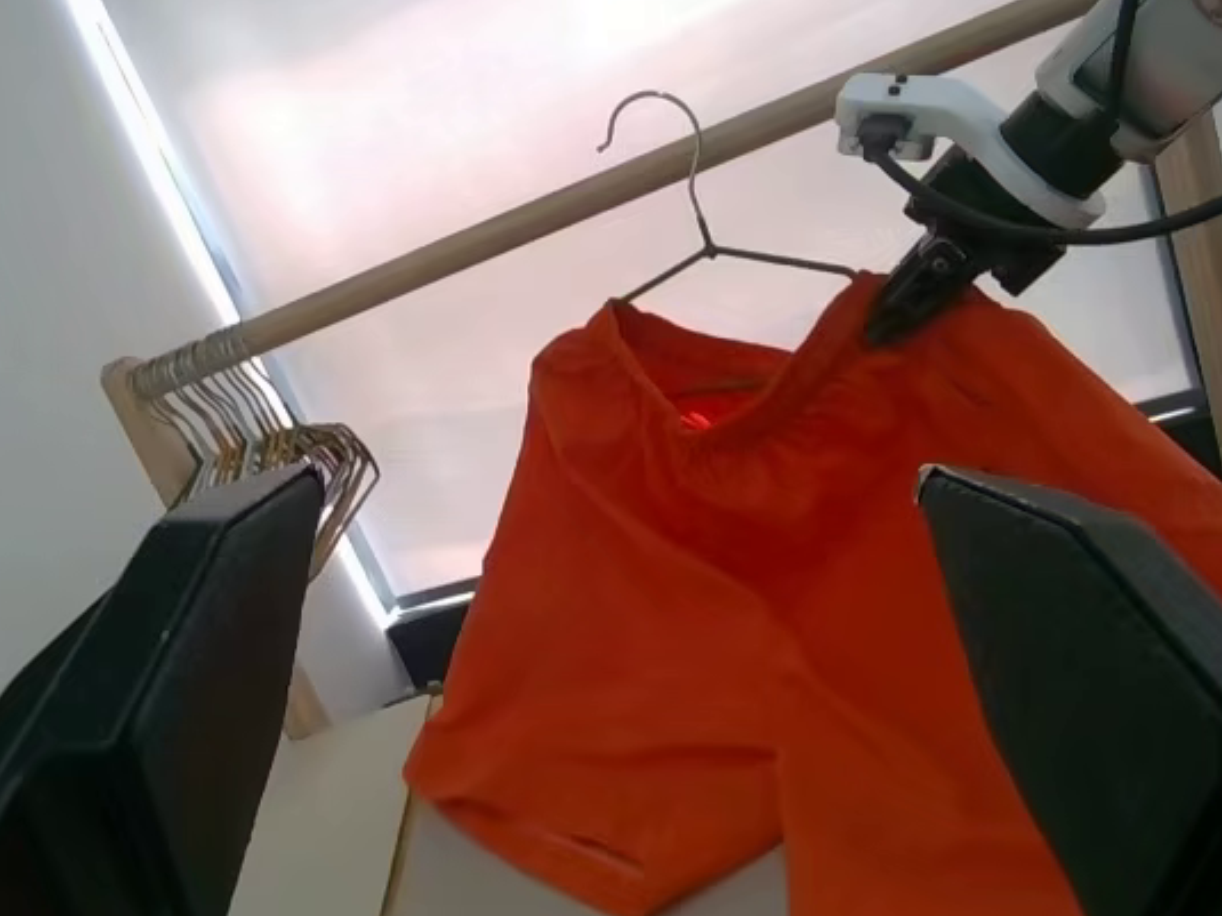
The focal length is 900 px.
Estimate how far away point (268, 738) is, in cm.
8.8
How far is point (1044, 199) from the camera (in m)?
0.361
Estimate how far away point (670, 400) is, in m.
0.479
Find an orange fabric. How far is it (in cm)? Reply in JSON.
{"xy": [709, 665], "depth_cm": 46.0}
